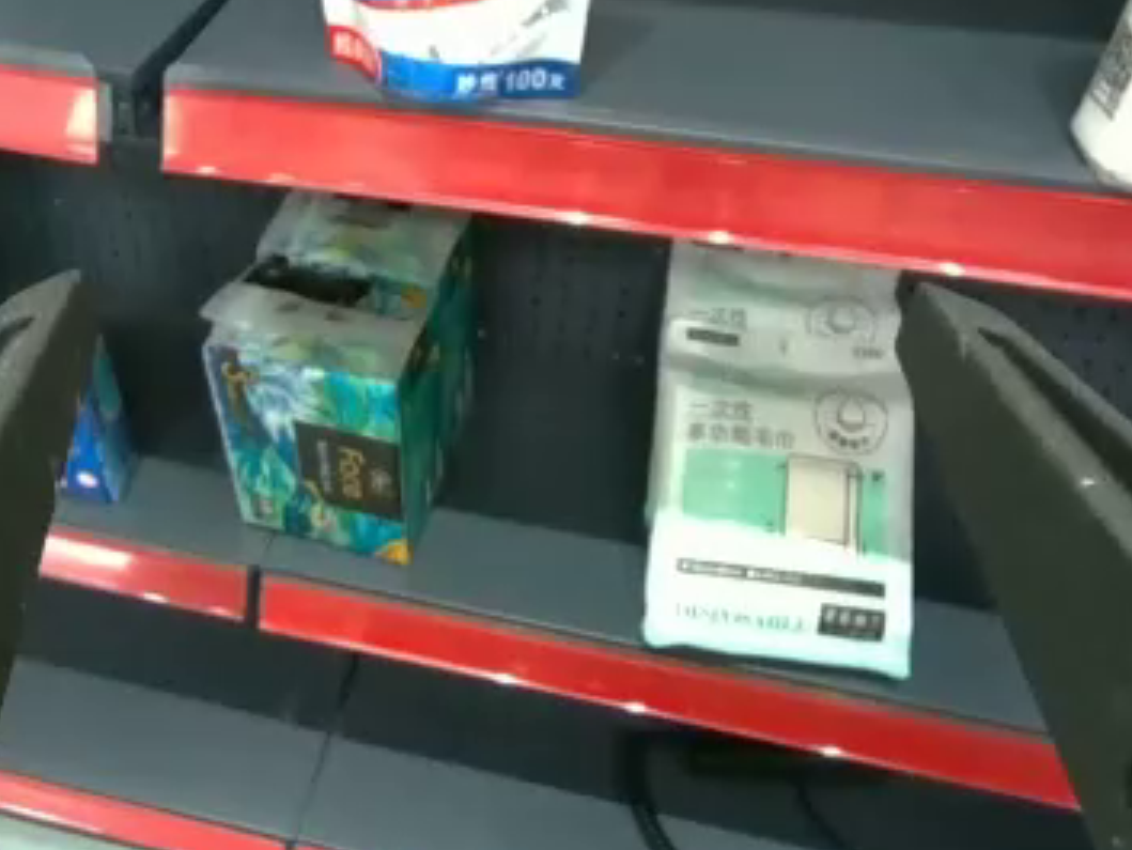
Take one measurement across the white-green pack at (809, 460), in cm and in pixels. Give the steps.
Real size ≈ 16.6 cm
Endpoints: (657, 455), (910, 464)
Size in pixels = √((910 − 657)² + (464 − 455)²) = 253 px
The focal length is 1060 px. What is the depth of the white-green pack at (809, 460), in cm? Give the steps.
Depth = focal length × real size / size in pixels = 1060 × 16.6 / 253 = 69.5 cm
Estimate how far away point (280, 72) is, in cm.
48.1
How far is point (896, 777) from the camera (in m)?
0.972
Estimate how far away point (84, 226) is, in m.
0.860
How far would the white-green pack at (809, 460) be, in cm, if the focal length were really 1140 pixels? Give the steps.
Depth = focal length × real size / size in pixels = 1140 × 16.6 / 253 = 74.8 cm
